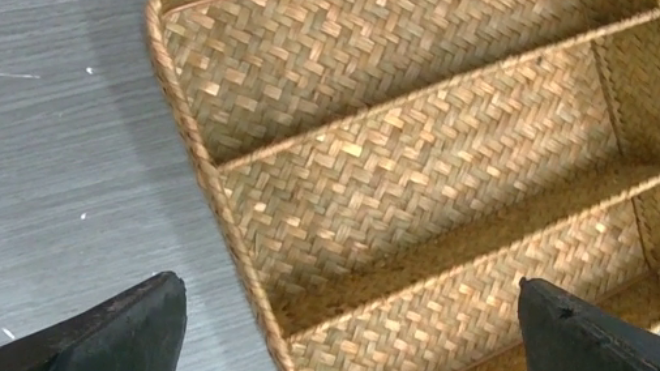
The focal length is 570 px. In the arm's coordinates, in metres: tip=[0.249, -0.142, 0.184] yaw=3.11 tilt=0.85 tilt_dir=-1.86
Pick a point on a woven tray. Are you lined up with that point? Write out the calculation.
Woven tray: at (496, 88)
Going straight down, the gripper lands at: (270, 230)
Offset right in the image ≈ 0.134 m
Offset up in the image ≈ 0.083 m
Image right, in the arm's axes = (cos(yaw), sin(yaw)) = (cos(3.11), sin(3.11)) = (-1.000, 0.032)
Image up, in the arm's axes = (-sin(yaw), cos(yaw)) = (-0.032, -1.000)
Move = offset right * image right + offset up * image up = 0.134 * (-1.000, 0.032) + 0.083 * (-0.032, -1.000) = (-0.137, -0.079) m
Goal = tip + move = (0.249, -0.142) + (-0.137, -0.079) = (0.112, -0.221) m
Length of the move = sqrt((-0.137)^2 + (-0.079)^2) = 0.158 m
Lined up (within 0.02 m)? 0.158 >= 0.02, so no
